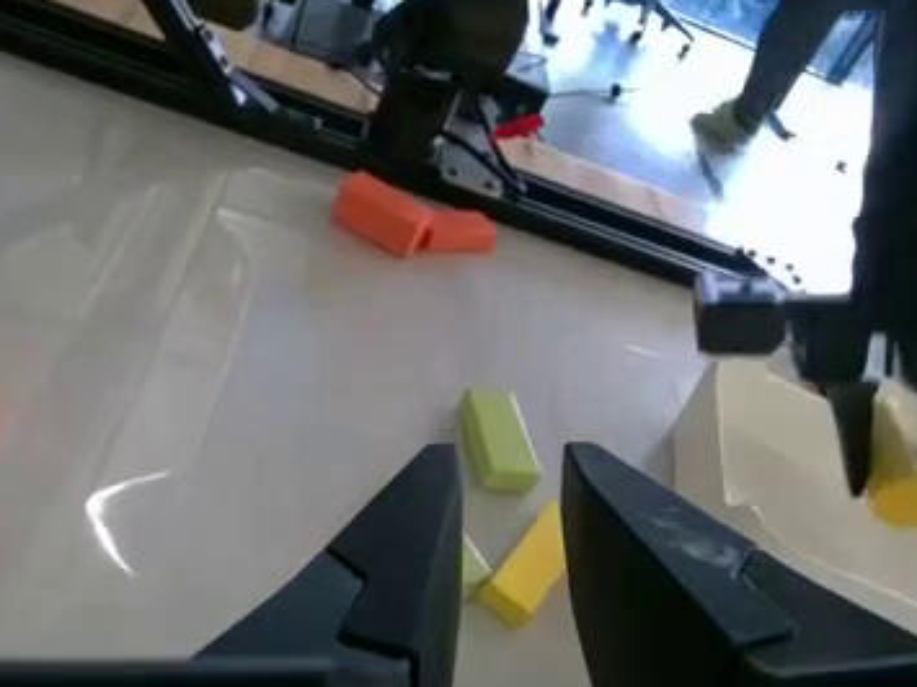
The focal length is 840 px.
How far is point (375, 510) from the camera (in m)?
0.084
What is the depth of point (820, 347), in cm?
33.6
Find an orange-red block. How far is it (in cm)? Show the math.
Location: (383, 213)
Edge pixels: (339, 193), (424, 236)
Size in pixels = √((424 - 339)² + (236 - 193)²) = 95 px
Physical size ≈ 6.5 cm
Depth = focal length · physical size / size in pixels = 840 · 6.5 / 95 = 57.5 cm
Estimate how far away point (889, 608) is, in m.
0.363
